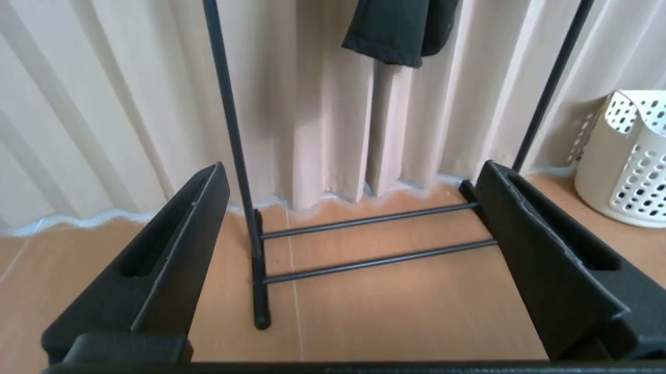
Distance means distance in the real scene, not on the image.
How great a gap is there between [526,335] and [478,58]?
764 millimetres

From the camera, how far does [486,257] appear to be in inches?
40.24

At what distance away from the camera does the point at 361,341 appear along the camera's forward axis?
832mm

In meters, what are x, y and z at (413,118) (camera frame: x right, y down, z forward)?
(0.270, -0.216, 1.086)

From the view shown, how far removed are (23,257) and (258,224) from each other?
744 millimetres

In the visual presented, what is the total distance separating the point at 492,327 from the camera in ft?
2.803

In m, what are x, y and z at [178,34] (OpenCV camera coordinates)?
(-0.356, -0.361, 0.806)

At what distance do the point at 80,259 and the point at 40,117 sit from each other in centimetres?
44.2

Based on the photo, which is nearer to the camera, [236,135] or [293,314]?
[236,135]

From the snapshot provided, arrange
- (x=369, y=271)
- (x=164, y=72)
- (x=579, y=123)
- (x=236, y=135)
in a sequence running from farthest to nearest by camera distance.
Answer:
(x=579, y=123), (x=369, y=271), (x=164, y=72), (x=236, y=135)

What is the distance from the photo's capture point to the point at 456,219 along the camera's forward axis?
114.3 centimetres

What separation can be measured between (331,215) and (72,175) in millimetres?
809

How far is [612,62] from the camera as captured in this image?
3.405 ft

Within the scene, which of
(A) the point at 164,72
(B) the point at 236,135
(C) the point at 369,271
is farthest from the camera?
(C) the point at 369,271

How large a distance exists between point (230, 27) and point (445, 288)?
2.861ft

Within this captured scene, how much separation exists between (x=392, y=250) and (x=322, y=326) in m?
0.324

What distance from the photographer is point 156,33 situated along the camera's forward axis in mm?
793

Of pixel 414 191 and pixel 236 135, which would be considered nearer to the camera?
pixel 236 135

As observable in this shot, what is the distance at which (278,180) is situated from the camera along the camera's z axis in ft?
3.711

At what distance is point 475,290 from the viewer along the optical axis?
3.070 ft

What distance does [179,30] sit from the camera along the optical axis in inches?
31.43

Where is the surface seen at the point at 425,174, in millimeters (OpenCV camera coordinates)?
(334, -44, 1185)

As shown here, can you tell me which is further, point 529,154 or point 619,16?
point 529,154
